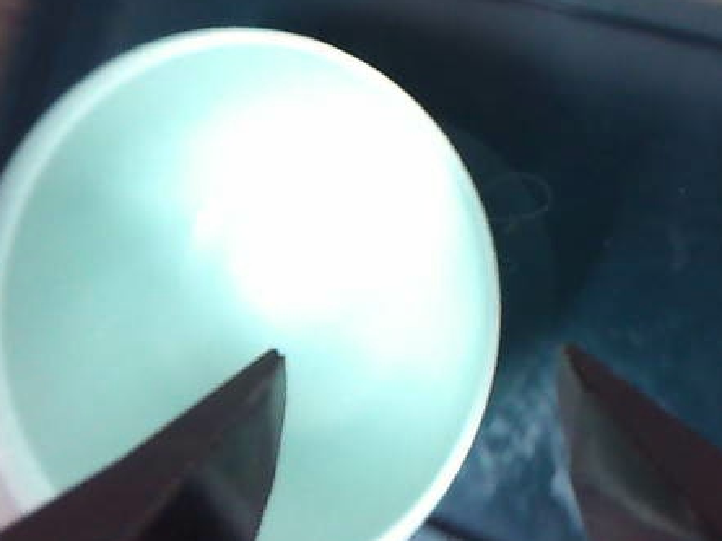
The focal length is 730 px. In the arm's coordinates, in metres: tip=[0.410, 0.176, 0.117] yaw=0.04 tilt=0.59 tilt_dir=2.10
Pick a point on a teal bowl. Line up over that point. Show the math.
Teal bowl: at (234, 298)
Where the gripper would land: (472, 356)
Gap right in the image ≈ -0.076 m
Gap up in the image ≈ 0.012 m
Image right, in the arm's axes = (cos(yaw), sin(yaw)) = (cos(0.04), sin(0.04)) = (0.999, 0.040)
Image up, in the arm's axes = (-sin(yaw), cos(yaw)) = (-0.040, 0.999)
Move = gap right · image right + gap up · image up = -0.076 · (0.999, 0.040) + 0.012 · (-0.040, 0.999) = (-0.076, 0.009) m
New position = tip + move = (0.410, 0.176) + (-0.076, 0.009) = (0.334, 0.185) m
Length of the move = √((-0.076)² + 0.009²) = 0.077 m
Lined up to begin with (within 0.02 m)? 0.077 ≥ 0.02, so no
